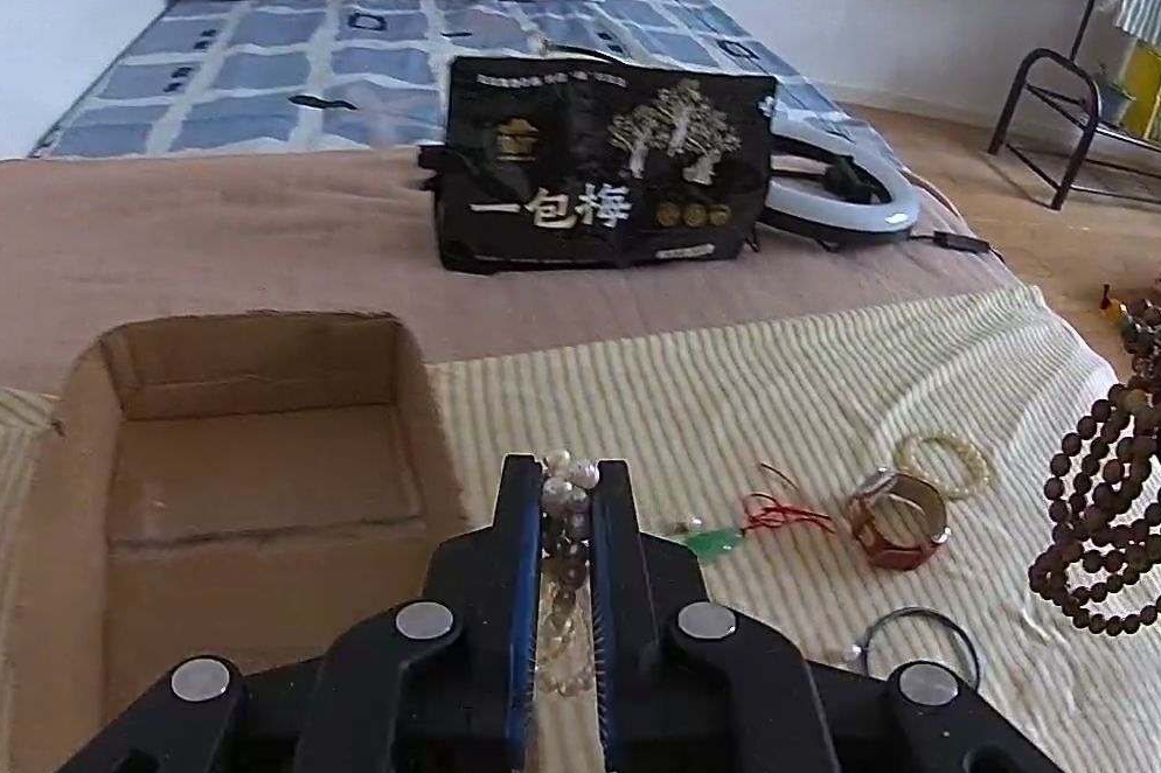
[request] If the goal is to get the cardboard box at x=242, y=486 farther from the photo's vertical midline, should I tap its left or right side?
[reply] Right.
[request] Would turning the camera right swing it away from or toward the clothes rack at x=1072, y=101?
[reply] Toward.
[request] Which direction, right or left, would a camera pan that heads toward the cardboard box at x=242, y=486?
[reply] Left.
